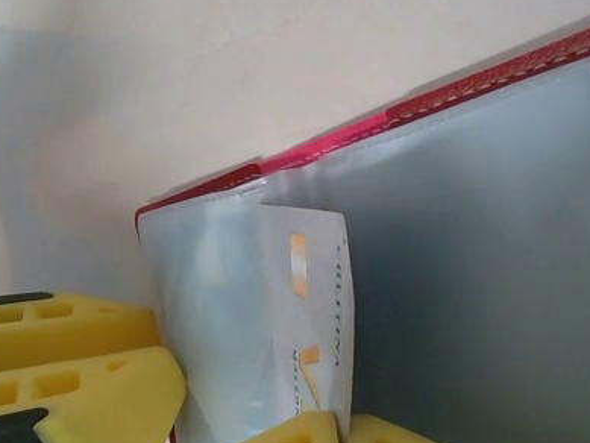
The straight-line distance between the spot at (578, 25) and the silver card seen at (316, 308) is 2.4 inches.
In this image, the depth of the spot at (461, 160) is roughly 3.9 inches.
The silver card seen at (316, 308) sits 4.1 inches from the camera.
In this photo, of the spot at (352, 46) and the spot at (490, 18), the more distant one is the spot at (352, 46).
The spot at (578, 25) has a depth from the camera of 3.2 inches.
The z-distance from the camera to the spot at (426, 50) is 4.0 inches.
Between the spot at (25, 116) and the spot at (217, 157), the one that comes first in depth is the spot at (217, 157).
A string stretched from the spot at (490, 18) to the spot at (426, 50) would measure 0.5 inches.
